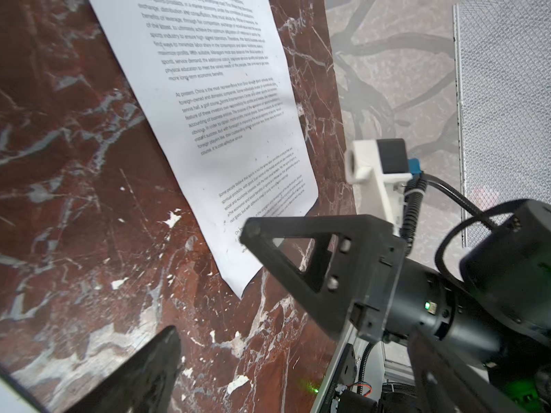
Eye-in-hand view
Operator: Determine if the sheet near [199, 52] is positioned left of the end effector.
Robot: Yep.
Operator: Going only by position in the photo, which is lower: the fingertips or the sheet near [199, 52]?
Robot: The fingertips.
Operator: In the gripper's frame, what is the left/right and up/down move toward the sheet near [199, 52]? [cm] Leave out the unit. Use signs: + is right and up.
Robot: -7.8, 10.8
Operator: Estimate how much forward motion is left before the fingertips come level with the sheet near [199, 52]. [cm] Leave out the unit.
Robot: 17.2
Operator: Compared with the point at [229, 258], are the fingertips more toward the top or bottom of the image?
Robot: Bottom.
